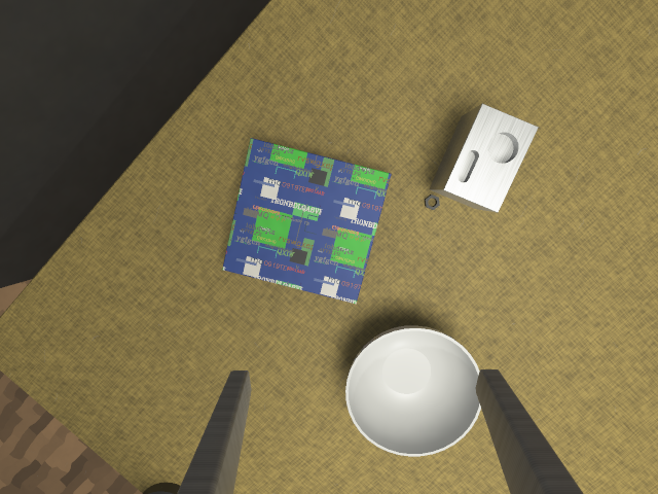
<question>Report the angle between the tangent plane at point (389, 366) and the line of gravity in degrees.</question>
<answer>90 deg</answer>
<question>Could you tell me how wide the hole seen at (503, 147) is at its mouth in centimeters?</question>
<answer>3.0 cm</answer>
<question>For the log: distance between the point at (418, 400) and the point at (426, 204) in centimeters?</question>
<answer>25.0 cm</answer>
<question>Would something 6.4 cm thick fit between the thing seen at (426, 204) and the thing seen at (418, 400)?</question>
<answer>yes</answer>
